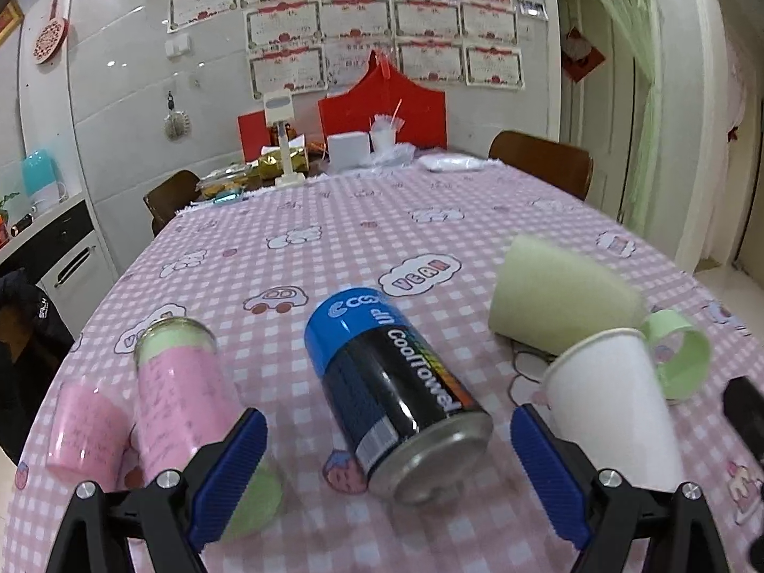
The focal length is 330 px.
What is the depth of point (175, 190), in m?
0.75
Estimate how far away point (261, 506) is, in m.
0.13
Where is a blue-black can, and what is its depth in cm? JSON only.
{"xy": [393, 395], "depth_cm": 13.2}
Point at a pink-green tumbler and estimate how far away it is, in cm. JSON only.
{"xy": [193, 411], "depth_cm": 12.7}
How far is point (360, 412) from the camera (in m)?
0.14
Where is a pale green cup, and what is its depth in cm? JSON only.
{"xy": [558, 294], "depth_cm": 18.4}
